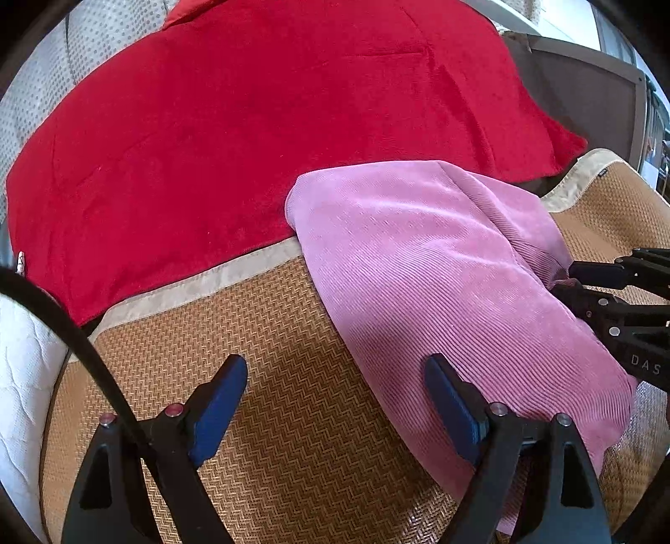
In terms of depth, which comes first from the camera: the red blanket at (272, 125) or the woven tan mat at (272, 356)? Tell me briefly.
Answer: The woven tan mat is nearer the lens.
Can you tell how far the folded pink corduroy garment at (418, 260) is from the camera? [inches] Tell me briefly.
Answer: Its depth is about 7.0 inches.
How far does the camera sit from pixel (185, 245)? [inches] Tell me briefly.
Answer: Roughly 13.5 inches from the viewpoint.
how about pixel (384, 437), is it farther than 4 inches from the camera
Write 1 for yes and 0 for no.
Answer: 1
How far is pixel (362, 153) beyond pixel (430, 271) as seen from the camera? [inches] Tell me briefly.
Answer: The gap is 7.5 inches.
